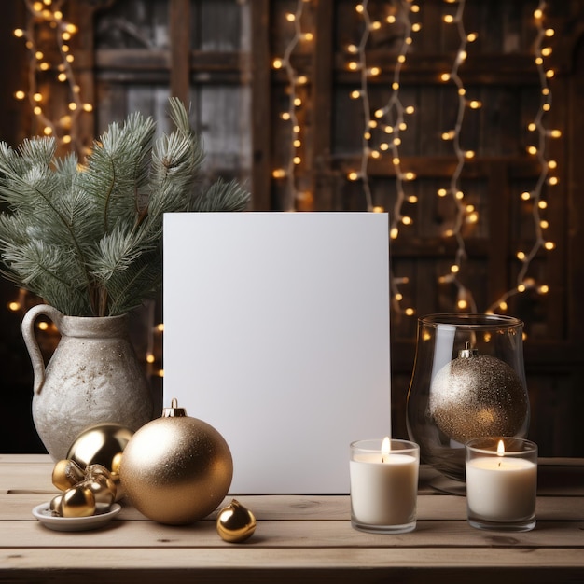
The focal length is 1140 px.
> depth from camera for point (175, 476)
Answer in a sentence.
Point (175, 476) sits 36.0 inches from the camera.
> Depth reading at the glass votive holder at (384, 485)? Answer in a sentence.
From the viewpoint of this photo, the glass votive holder at (384, 485) is 36.0 inches away.
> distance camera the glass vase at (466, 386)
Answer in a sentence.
The glass vase at (466, 386) lies at roughly 39.4 inches from the camera.
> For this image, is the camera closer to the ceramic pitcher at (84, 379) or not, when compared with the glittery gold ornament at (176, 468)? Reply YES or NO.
NO.
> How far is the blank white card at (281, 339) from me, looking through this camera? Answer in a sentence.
The scene depth at the blank white card at (281, 339) is 40.7 inches.
